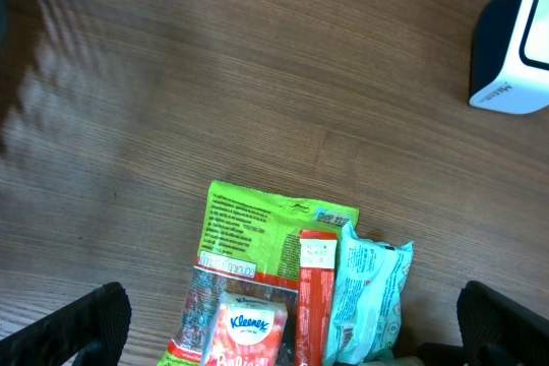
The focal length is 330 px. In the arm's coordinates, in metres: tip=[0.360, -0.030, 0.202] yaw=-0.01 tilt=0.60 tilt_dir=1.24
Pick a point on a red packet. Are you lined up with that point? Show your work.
Red packet: pixel (318, 242)
Going straight down, the gripper lands at: (245, 247)
Gap right in the image ≈ 0.063 m
Gap up in the image ≈ 0.005 m
Image right, in the arm's axes = (cos(yaw), sin(yaw)) = (cos(-0.01), sin(-0.01)) = (1.000, -0.010)
Image up, in the arm's axes = (-sin(yaw), cos(yaw)) = (0.010, 1.000)
Move = gap right × image right + gap up × image up = 0.063 × (1.000, -0.010) + 0.005 × (0.010, 1.000) = (0.063, 0.004) m
New position = tip + move = (0.360, -0.030) + (0.063, 0.004) = (0.423, -0.026) m
Length of the move = √(0.063² + 0.004²) = 0.063 m
Lined up (within 0.02 m)? 0.063 ≥ 0.02, so no
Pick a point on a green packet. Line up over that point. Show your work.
Green packet: pixel (255, 219)
Going straight down, the gripper lands at: (245, 247)
Gap right in the image ≈ 0.008 m
Gap up in the image ≈ 0.024 m
Image right, in the arm's axes = (cos(yaw), sin(yaw)) = (cos(-0.01), sin(-0.01)) = (1.000, -0.010)
Image up, in the arm's axes = (-sin(yaw), cos(yaw)) = (0.010, 1.000)
Move = gap right × image right + gap up × image up = 0.008 × (1.000, -0.010) + 0.024 × (0.010, 1.000) = (0.008, 0.024) m
New position = tip + move = (0.360, -0.030) + (0.008, 0.024) = (0.368, -0.006) m
Length of the move = √(0.008² + 0.024²) = 0.025 m
Lined up already (within 0.02 m)? 0.025 ≥ 0.02, so no
